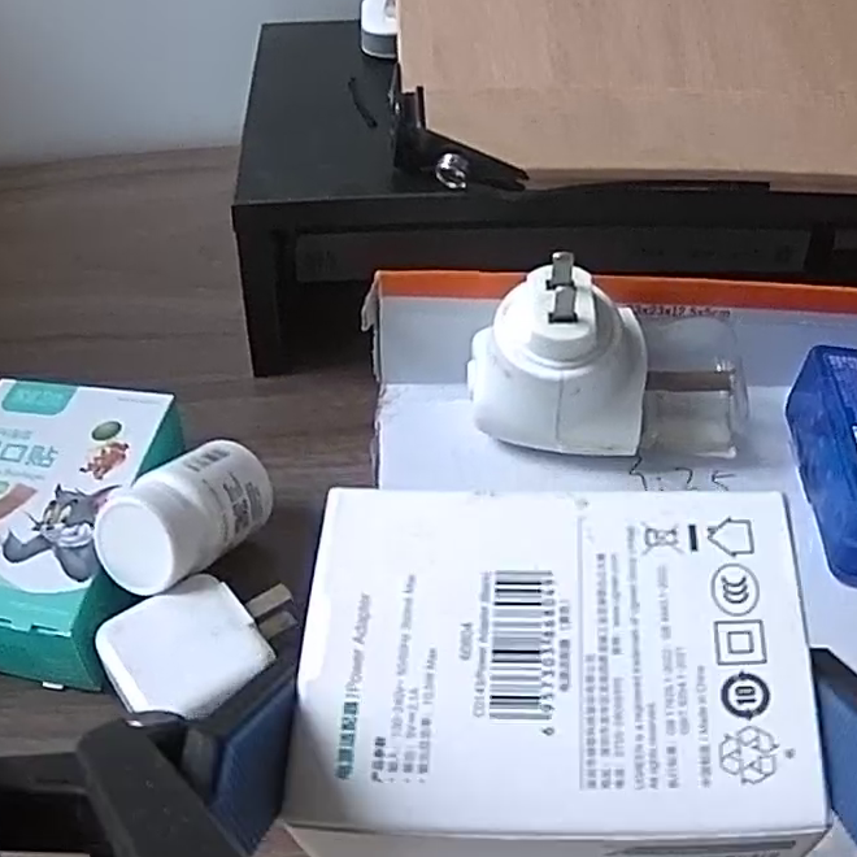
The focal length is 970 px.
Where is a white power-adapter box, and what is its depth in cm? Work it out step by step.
Position in the image: (530, 684)
Endpoints: (298, 681), (811, 685)
Span in pixels = sqrt((811 - 298)**2 + (685 - 681)**2) = 513 px
True span ~ 7.1 cm
Distance = focal length * true span / span in pixels = 970 * 7.1 / 513 = 13.4 cm
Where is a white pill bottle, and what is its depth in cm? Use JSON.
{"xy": [183, 514], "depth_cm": 24.9}
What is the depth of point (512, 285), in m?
0.33
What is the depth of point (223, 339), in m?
0.37
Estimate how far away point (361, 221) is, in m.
0.32
